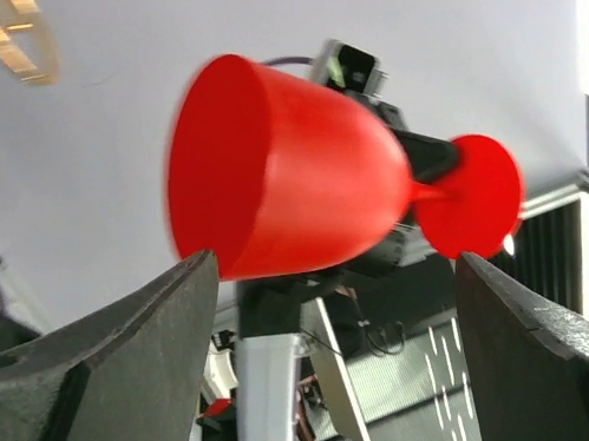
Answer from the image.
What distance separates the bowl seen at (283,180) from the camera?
0.17 m
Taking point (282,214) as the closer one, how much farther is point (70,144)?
0.53 m
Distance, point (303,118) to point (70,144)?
0.61 m
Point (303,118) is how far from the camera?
0.17 m
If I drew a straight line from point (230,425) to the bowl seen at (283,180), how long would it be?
0.50 m
